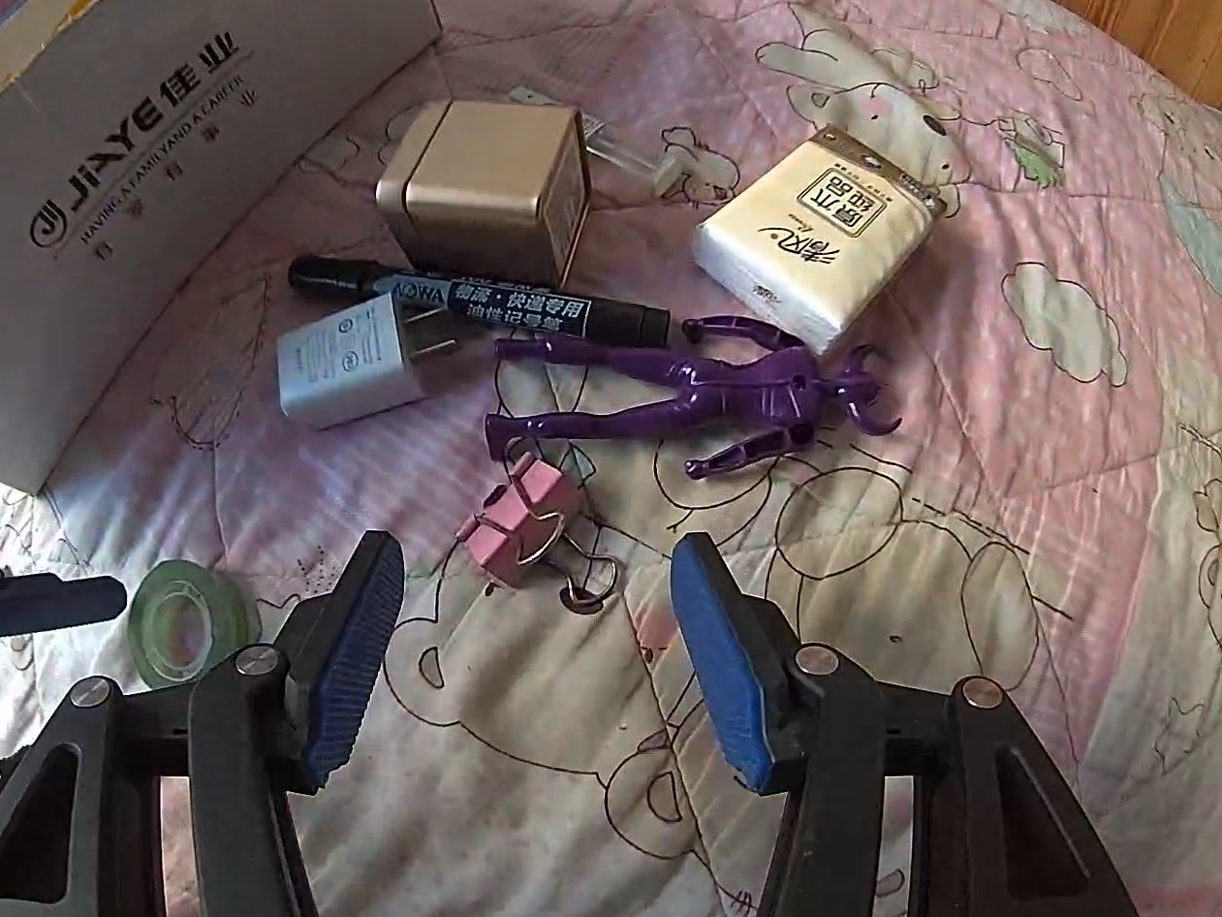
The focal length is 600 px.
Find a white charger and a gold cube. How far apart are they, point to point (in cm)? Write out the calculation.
White charger: pixel (353, 368), depth: about 17.0 cm
Gold cube: pixel (488, 184), depth: about 15.7 cm
Gap in the image plane: about 6.5 cm
Depth gap = 17.0 - 15.7 = 1.3 cm
Straight-line distance = sqrt(gap in the image plane^2 + depth gap^2) = sqrt(6.5^2 + 1.3^2) = 6.6 cm
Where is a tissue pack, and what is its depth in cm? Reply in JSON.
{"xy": [818, 237], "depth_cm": 15.6}
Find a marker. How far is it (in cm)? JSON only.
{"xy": [479, 300], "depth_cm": 18.2}
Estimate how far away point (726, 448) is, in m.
0.162
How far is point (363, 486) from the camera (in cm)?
17.5
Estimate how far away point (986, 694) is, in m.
0.060
